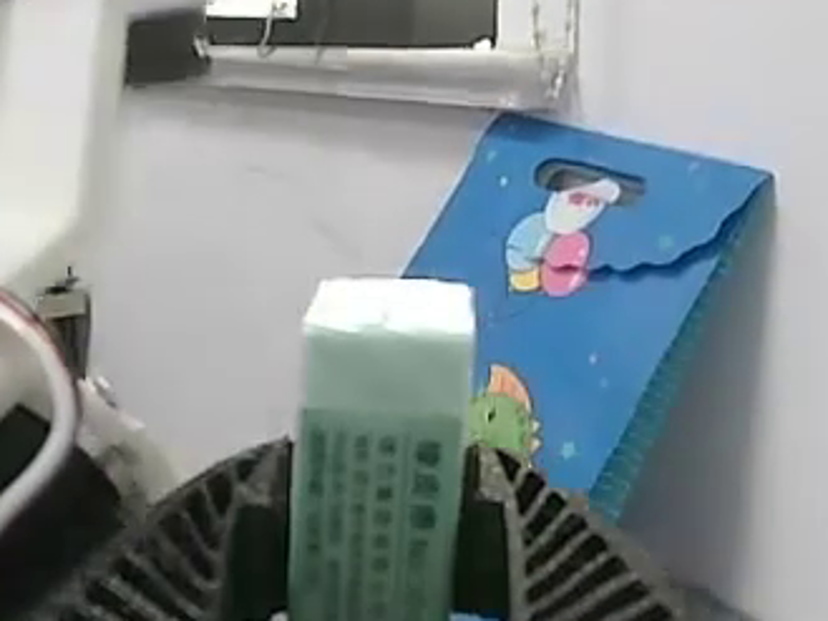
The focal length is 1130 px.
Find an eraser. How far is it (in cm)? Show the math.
Position in the image: (376, 395)
Endpoints: (291, 559), (454, 572)
Size in the image = √((454 − 291)² + (572 − 559)²) = 164 px
True size ≈ 1.6 cm
Depth = focal length × true size / size in the image = 1130 × 1.6 / 164 = 11.0 cm
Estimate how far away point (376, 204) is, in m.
0.761
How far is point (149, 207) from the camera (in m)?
1.026
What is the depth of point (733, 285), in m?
0.546
